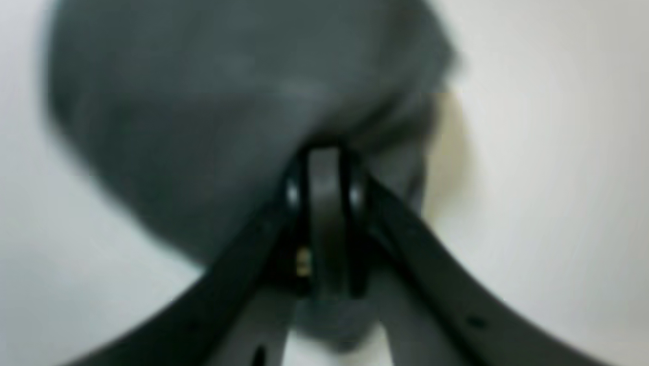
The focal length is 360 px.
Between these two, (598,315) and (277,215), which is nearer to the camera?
(277,215)

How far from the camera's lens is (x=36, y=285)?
169 millimetres

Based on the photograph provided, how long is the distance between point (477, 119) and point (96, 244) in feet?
0.658

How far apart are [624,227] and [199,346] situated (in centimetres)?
23.7

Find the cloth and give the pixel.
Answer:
[234,97]

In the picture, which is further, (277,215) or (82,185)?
(82,185)

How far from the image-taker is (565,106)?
0.625 ft

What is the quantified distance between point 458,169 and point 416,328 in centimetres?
13.2

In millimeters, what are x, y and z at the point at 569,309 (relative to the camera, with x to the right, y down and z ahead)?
(138, 71, 190)

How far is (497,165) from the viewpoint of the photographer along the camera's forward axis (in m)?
0.188

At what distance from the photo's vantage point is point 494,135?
0.615ft

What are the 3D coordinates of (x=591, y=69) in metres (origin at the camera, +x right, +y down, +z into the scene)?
(0.147, -0.062, 0.192)

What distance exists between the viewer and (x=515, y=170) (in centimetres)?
18.8

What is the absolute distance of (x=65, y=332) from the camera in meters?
0.170

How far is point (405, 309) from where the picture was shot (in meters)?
0.076

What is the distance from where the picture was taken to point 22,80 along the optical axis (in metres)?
0.171

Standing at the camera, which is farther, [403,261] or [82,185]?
[82,185]

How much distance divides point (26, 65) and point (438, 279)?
20.4cm
